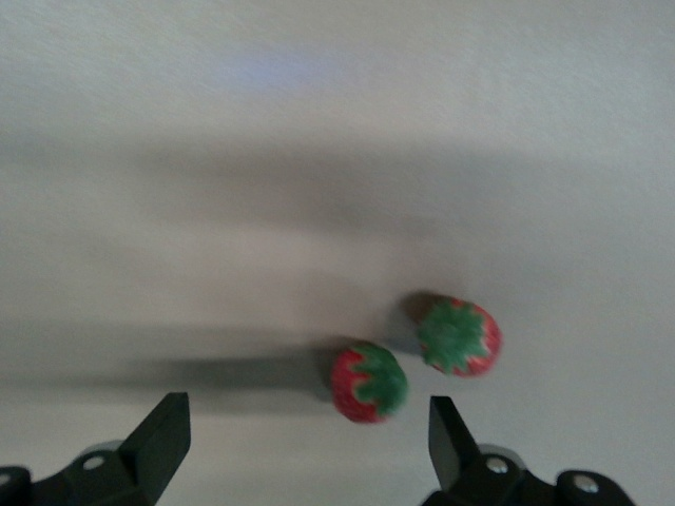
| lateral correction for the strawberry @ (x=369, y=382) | right |
